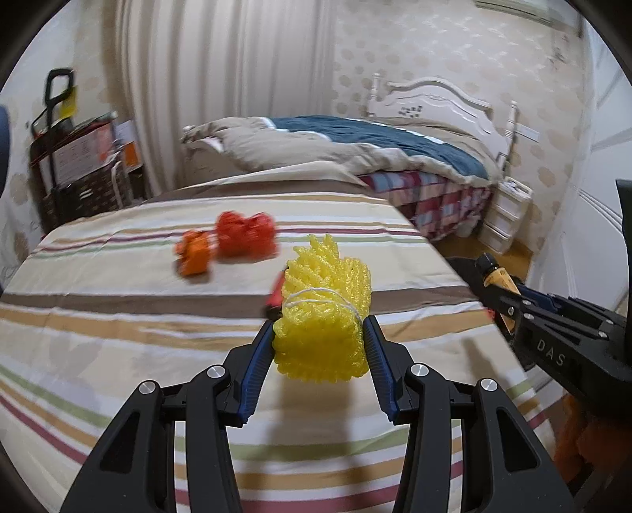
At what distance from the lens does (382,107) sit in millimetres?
2191

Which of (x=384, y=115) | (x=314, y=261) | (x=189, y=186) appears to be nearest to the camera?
(x=314, y=261)

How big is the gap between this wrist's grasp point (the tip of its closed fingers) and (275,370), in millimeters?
65

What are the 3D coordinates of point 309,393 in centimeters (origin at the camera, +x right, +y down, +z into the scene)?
(-0.5, 9.1, 15.5)

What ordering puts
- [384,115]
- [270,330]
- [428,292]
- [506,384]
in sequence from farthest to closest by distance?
[384,115]
[428,292]
[506,384]
[270,330]

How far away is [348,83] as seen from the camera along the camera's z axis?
2.195 metres

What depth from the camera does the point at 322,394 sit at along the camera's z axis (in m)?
0.155

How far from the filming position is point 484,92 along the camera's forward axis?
4.355 feet

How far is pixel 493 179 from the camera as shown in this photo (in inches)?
50.87

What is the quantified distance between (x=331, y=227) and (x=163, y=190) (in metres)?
1.914

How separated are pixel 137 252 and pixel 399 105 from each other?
104.29 inches

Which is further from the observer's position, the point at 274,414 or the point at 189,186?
the point at 189,186

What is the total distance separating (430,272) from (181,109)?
2.012 metres

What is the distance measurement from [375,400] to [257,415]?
0.275 feet

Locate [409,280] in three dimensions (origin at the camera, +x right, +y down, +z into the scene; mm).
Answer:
(103, 17, 257)

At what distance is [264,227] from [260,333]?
0.597 ft

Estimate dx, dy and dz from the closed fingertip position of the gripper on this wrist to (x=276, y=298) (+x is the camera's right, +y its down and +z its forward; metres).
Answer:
(-0.034, -0.007, 0.067)

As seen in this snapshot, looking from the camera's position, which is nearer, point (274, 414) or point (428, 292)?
point (274, 414)

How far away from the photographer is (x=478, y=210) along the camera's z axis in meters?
1.466

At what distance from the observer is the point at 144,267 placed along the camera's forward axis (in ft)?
0.797

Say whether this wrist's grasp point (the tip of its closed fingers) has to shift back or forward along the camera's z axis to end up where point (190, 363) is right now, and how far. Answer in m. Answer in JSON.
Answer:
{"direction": "forward", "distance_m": 0.031}

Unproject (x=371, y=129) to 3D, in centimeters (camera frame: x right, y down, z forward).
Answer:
(33.6, -84.3, 131.3)

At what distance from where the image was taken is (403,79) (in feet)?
6.149

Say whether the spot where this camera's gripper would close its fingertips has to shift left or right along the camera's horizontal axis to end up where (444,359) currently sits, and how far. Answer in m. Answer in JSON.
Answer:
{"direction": "right", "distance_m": 0.110}

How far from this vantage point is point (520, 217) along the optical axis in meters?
1.371

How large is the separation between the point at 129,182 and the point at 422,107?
8.460ft

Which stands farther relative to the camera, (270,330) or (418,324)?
(418,324)
